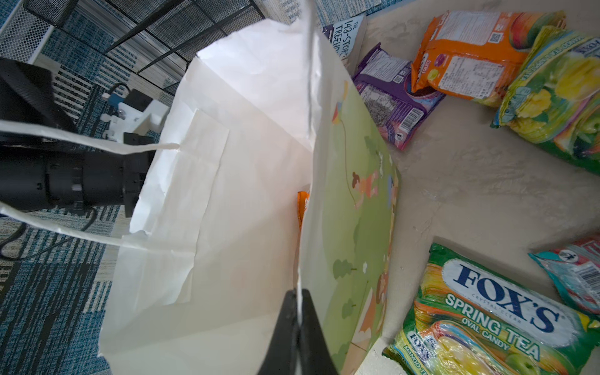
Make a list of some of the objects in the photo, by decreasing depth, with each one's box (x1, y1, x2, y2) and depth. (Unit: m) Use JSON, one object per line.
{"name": "purple snack packet", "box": [353, 43, 445, 150], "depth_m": 0.340}
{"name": "orange candy bag", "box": [412, 11, 565, 107], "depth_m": 0.278}
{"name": "yellow green candy bag", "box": [383, 243, 600, 375], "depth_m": 0.216}

